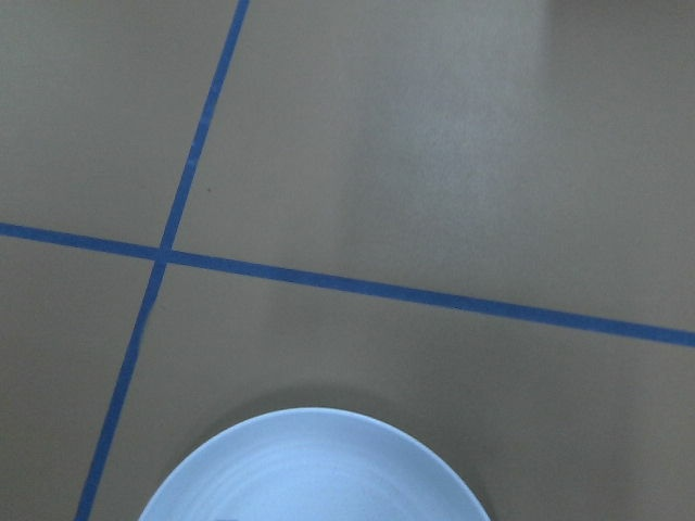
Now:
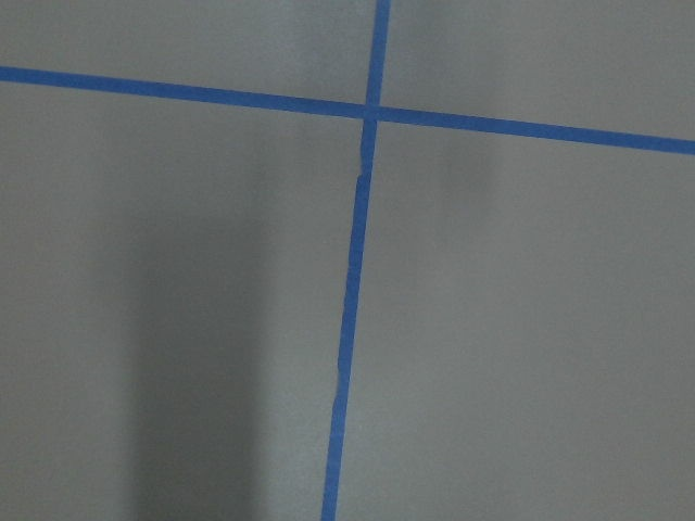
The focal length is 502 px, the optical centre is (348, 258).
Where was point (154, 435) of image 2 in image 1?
out of view
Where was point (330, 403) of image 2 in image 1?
out of view
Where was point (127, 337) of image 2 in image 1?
out of view
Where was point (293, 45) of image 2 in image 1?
[651, 274]
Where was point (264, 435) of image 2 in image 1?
out of view
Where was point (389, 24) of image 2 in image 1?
out of view
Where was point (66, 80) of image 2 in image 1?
[418, 297]
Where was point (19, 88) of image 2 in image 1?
[372, 301]
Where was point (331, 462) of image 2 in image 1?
out of view
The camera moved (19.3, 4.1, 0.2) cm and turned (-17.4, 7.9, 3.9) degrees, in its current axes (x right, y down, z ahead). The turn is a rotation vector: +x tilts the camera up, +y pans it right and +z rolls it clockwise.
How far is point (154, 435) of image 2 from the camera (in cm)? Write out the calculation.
Match in image 1: out of view, so can't triangulate
Depth ≈ 35.2 cm
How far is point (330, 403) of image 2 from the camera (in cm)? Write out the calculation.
Match in image 1: out of view, so can't triangulate
Depth ≈ 35.7 cm
